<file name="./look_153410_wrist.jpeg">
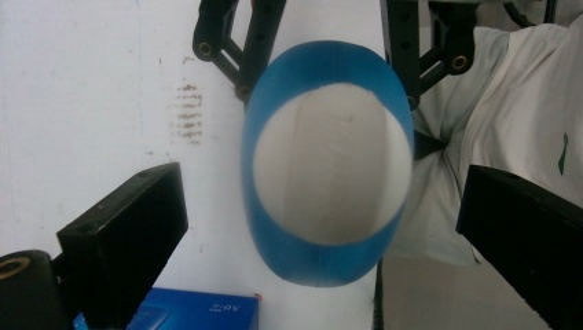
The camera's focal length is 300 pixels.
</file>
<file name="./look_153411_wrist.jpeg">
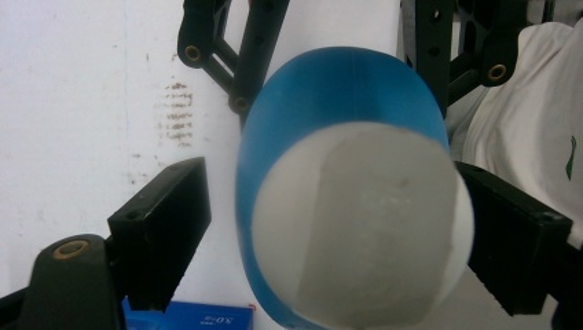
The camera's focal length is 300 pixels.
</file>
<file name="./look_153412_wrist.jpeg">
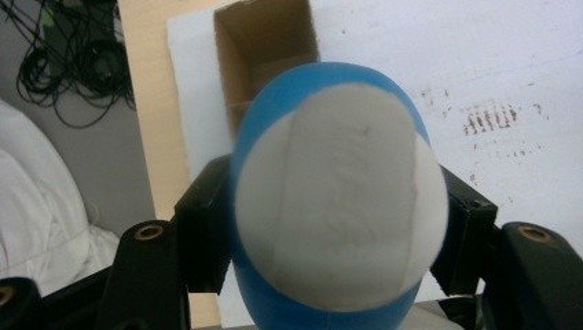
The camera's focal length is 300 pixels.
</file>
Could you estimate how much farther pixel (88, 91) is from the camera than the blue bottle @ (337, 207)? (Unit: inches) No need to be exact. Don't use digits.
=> Forty-six inches.
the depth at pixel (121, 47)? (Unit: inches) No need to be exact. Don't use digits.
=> Forty-six inches.
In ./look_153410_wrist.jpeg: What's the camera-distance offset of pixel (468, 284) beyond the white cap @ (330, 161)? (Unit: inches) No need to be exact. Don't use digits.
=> Thirty-nine inches.
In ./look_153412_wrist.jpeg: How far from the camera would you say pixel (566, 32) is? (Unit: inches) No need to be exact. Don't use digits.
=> Sixteen inches.
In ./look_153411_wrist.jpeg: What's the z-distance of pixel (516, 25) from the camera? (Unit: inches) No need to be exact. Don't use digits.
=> Three inches.
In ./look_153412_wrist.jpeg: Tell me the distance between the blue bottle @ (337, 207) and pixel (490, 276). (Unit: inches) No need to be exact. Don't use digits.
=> Two inches.
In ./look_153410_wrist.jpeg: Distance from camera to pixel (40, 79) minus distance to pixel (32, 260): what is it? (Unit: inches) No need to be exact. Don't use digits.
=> Twelve inches.
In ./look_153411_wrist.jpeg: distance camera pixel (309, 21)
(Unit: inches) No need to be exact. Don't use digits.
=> Thirteen inches.
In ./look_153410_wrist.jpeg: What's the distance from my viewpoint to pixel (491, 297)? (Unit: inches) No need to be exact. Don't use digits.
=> Forty-one inches.
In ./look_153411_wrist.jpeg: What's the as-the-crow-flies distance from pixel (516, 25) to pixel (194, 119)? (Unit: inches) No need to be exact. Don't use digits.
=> Twelve inches.
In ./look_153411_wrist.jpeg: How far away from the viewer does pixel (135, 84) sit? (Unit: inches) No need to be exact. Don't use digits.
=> Thirteen inches.
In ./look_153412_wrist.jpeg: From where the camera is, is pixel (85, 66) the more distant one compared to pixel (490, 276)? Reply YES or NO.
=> YES.
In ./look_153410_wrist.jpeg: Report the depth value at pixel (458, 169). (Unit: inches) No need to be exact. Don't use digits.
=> Eighteen inches.
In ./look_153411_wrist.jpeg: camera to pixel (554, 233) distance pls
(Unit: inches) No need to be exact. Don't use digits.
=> Three inches.
